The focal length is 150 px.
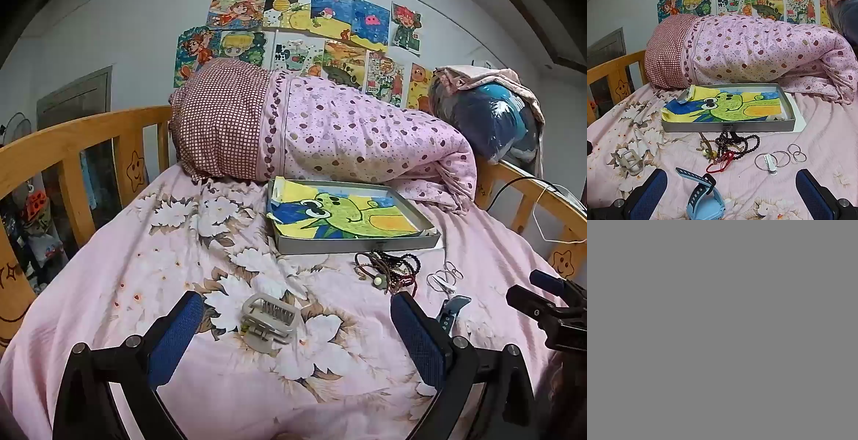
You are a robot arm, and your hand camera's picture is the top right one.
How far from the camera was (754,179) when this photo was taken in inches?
9.47

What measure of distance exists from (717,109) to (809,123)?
10.95 inches

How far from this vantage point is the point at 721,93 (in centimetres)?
57.6

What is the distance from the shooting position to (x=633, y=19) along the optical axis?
1145mm

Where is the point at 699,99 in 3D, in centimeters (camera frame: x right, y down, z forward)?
(-8.4, -3.7, 55.7)

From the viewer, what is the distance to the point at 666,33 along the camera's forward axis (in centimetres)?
63.7

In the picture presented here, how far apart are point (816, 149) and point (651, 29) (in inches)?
60.20

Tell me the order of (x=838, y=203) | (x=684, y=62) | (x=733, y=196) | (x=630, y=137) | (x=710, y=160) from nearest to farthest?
(x=838, y=203) → (x=733, y=196) → (x=710, y=160) → (x=630, y=137) → (x=684, y=62)

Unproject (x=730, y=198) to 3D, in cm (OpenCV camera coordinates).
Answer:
(1.2, 13.8, 21.2)

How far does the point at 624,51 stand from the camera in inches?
51.69

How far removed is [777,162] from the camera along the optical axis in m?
0.267

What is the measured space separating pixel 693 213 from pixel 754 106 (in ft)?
1.211

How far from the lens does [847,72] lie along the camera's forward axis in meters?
0.393

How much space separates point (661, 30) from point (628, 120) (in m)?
0.488

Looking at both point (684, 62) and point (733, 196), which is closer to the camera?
point (733, 196)

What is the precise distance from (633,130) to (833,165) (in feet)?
1.711

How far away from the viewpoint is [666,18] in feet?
2.376

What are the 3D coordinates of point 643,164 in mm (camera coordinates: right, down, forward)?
(-169, 110, 280)

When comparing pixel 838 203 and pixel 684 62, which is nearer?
pixel 838 203

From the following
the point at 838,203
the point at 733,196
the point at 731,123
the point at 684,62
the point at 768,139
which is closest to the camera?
the point at 838,203

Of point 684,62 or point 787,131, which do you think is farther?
point 684,62

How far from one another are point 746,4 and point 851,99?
104.5 cm

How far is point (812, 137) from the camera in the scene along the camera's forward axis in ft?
1.000
